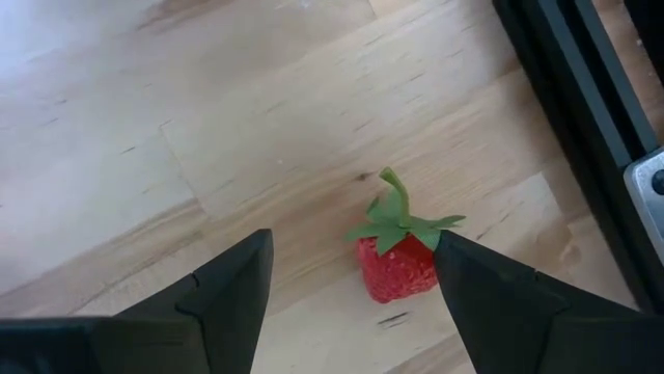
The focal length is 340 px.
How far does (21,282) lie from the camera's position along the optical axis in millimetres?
131

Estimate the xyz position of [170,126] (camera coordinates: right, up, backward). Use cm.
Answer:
(-6.3, 2.4, -13.5)

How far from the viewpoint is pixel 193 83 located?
0.135 meters

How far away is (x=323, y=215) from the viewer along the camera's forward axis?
139mm

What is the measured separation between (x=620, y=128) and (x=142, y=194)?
7.41 inches

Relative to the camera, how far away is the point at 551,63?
0.431 ft

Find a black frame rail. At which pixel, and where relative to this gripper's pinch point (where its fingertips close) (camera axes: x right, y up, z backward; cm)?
[581, 95], offset (8.4, 5.3, -1.7)

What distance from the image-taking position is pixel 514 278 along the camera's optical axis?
7.2 cm

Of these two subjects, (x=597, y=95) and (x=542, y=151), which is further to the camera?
(x=542, y=151)

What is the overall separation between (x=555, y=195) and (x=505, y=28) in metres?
0.075

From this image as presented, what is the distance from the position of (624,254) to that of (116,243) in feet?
0.689

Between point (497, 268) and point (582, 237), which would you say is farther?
point (582, 237)

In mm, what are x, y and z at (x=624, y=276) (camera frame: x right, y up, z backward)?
(129, -40, -147)

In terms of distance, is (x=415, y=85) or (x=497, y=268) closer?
(x=497, y=268)

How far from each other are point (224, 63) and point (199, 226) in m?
0.066

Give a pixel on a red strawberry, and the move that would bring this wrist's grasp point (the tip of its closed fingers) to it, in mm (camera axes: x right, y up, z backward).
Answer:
(396,264), offset (14, -10, -15)

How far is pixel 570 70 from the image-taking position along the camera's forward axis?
0.125 metres

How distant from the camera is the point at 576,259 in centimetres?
14.6

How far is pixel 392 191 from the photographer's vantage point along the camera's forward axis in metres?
0.140
